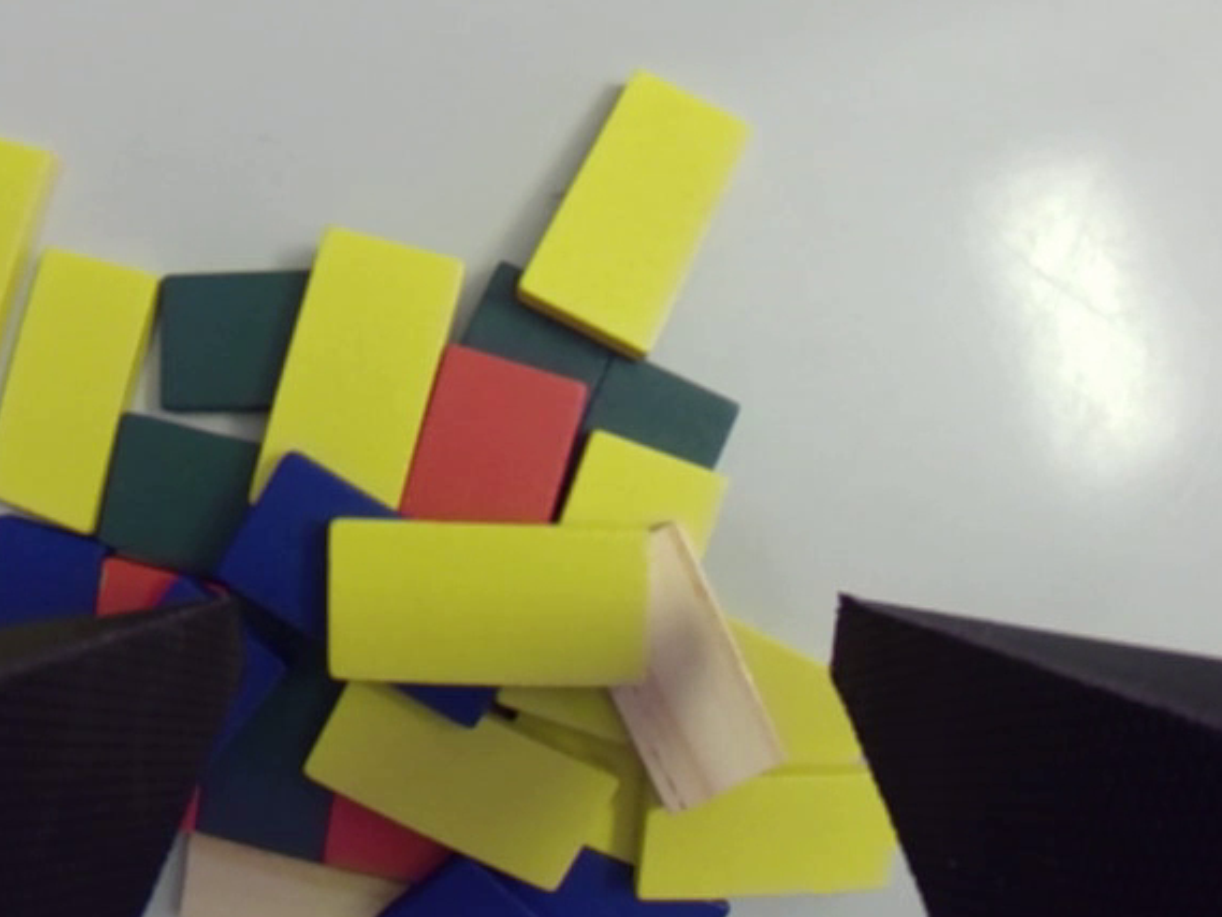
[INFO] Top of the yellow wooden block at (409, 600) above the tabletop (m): 0.022
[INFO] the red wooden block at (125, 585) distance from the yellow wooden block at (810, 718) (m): 0.107
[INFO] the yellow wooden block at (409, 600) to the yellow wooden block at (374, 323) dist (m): 0.039
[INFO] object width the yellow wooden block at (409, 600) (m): 0.021
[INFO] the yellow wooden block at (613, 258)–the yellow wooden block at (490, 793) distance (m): 0.080
